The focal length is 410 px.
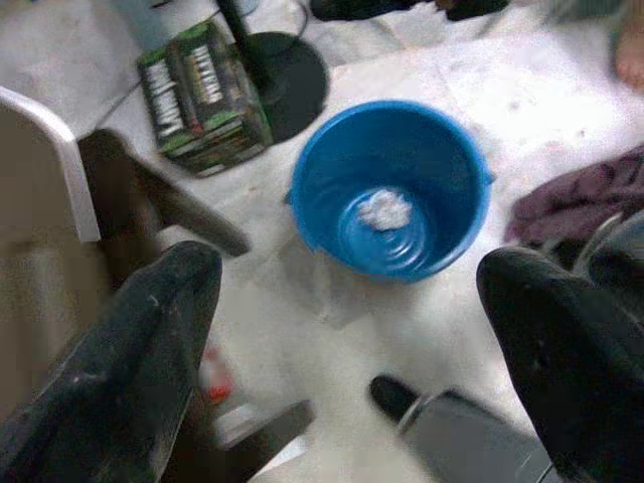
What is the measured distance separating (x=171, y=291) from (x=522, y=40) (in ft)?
3.188

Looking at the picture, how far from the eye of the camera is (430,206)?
29.27 inches

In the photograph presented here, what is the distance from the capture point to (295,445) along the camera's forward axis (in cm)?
59.2

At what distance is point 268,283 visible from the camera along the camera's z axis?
791mm

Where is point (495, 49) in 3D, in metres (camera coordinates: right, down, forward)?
(0.352, -0.396, 0.835)

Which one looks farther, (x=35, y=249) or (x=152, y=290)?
(x=35, y=249)

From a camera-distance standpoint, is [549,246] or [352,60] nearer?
[549,246]

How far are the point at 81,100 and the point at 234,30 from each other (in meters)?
0.472

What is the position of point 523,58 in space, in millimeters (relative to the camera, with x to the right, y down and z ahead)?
(403, -371, 822)

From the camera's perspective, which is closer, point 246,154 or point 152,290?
point 152,290

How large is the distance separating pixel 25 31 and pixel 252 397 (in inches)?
42.12

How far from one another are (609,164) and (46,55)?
1209 mm

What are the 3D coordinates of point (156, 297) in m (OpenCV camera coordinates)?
(-0.028, 0.009, 0.068)

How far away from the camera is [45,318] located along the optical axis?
23.2 centimetres

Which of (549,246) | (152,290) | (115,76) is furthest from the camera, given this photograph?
(115,76)

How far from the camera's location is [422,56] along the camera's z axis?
2.806 feet

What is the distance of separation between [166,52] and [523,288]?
854mm

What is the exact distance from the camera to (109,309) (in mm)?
64

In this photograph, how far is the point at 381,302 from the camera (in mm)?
747

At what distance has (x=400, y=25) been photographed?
2.890 ft

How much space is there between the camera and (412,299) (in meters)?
0.740

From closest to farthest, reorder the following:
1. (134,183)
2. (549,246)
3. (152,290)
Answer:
(152,290) → (134,183) → (549,246)

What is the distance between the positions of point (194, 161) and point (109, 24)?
51.5 centimetres
